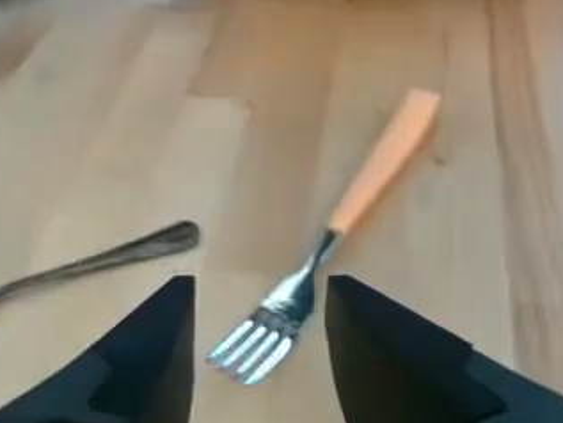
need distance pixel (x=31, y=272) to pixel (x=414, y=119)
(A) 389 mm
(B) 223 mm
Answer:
B
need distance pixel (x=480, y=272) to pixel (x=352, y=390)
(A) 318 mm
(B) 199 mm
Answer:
B
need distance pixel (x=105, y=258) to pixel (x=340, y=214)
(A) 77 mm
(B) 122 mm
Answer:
B
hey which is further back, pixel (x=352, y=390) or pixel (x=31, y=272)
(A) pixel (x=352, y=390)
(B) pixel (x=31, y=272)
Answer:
B
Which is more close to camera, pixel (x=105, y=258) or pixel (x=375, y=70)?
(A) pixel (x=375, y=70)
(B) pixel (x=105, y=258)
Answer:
B
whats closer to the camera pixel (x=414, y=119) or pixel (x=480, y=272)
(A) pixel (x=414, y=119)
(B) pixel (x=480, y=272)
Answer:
B
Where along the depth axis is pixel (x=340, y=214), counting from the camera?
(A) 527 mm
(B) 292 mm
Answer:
B
